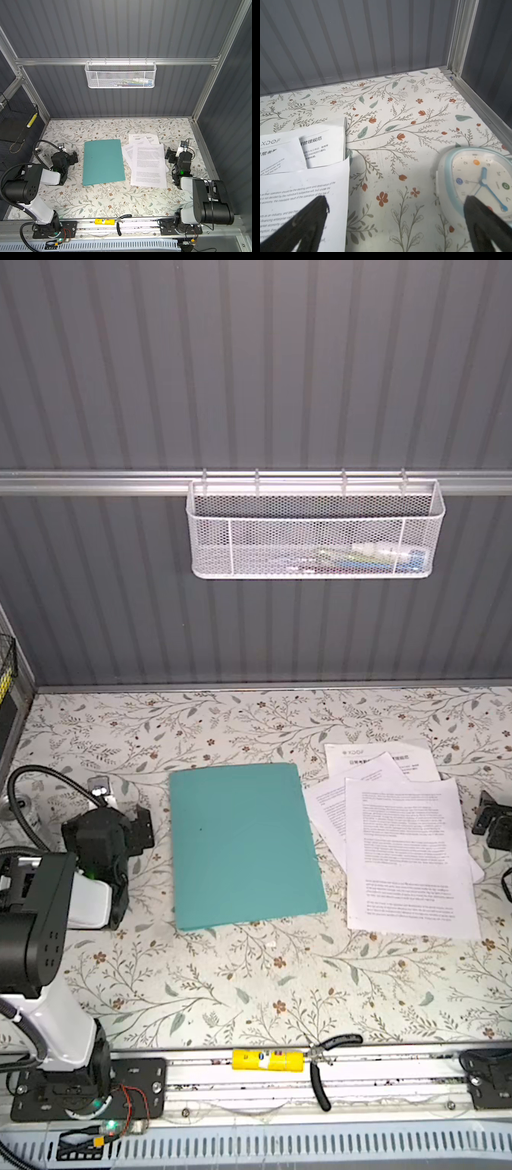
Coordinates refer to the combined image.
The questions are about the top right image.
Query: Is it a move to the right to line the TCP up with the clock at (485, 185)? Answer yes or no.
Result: yes
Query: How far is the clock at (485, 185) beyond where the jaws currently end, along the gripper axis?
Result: 5.3 cm
